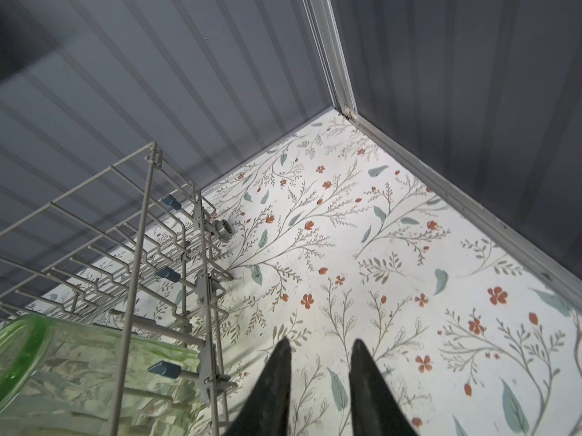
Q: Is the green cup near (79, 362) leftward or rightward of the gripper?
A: Left, judging by the image.
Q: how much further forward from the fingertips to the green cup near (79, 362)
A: 2 inches from the fingertips.
